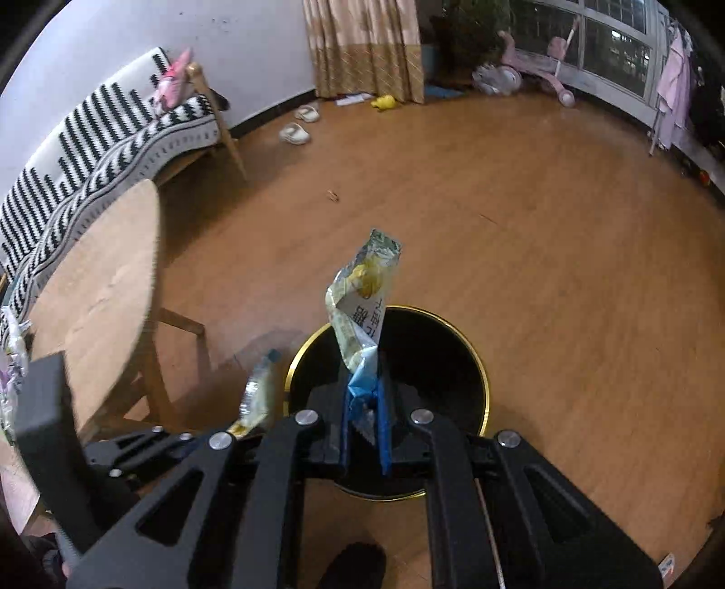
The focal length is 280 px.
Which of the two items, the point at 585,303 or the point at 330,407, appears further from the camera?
the point at 585,303

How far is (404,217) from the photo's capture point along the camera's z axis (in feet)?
2.66

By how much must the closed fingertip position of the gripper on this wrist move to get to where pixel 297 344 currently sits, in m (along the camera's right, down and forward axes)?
(-0.154, 0.072, 0.506)

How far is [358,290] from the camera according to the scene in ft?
0.39

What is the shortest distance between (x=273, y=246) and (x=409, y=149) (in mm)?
696

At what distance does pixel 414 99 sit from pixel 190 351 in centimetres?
171.0

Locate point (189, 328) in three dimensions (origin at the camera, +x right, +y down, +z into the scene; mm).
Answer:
(-480, 84, 663)

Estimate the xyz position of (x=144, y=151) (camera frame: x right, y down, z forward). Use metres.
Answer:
(-0.811, -0.546, 0.686)

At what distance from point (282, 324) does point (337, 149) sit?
2.871 ft

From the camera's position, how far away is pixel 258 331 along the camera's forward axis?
67.5 cm

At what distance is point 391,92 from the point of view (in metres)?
1.39

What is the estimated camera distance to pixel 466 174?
89.5 cm

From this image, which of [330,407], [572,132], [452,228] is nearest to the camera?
[330,407]

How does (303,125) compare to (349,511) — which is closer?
(349,511)

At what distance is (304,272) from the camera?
29.65 inches

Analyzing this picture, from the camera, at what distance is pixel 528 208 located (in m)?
0.76

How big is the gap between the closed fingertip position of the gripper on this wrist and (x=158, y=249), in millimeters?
256

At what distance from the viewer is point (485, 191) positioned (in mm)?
829

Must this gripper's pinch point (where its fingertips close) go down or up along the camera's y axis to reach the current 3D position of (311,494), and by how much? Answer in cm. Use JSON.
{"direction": "down", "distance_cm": 35.0}

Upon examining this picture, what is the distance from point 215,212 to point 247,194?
16.4 centimetres

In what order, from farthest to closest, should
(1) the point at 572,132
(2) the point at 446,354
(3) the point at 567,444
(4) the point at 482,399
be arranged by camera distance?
1. (1) the point at 572,132
2. (3) the point at 567,444
3. (2) the point at 446,354
4. (4) the point at 482,399

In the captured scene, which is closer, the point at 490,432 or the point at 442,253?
the point at 490,432

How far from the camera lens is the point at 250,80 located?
135.7 cm

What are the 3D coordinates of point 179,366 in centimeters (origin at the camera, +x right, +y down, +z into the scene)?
(-52.1, 19.6, 65.3)

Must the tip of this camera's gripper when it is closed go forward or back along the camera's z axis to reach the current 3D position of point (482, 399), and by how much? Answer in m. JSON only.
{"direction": "forward", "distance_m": 0.149}

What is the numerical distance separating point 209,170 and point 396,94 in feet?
3.99

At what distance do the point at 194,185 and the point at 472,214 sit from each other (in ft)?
4.72
